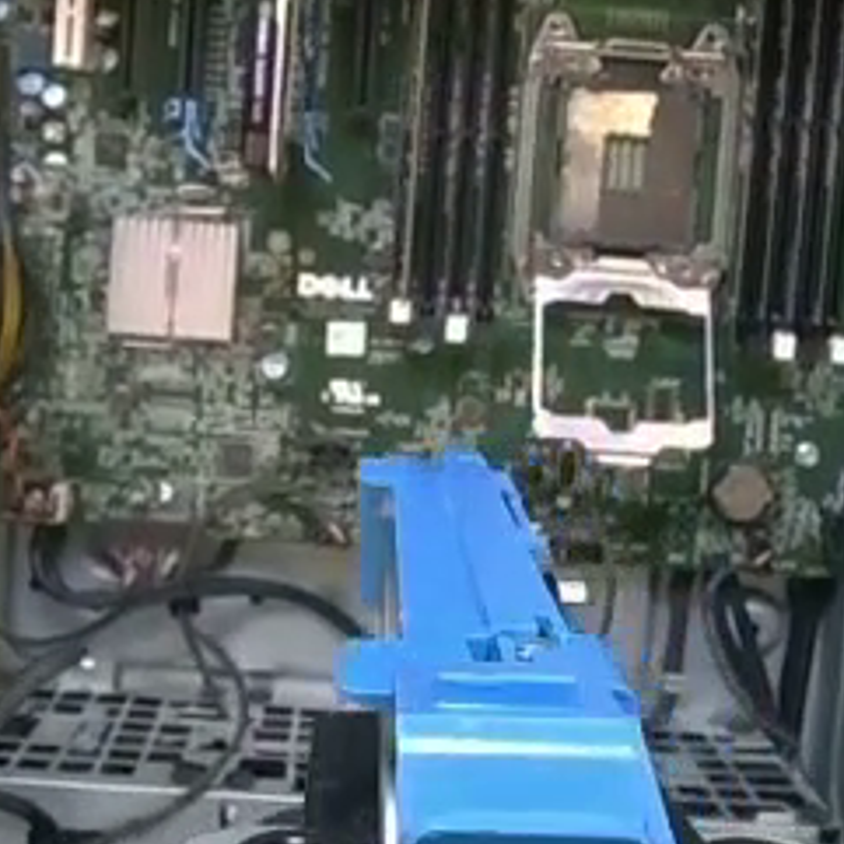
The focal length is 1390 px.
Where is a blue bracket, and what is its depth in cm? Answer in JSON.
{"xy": [527, 807], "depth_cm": 10.5}
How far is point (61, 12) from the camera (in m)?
0.48
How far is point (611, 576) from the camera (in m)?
0.52
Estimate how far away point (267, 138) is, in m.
0.43
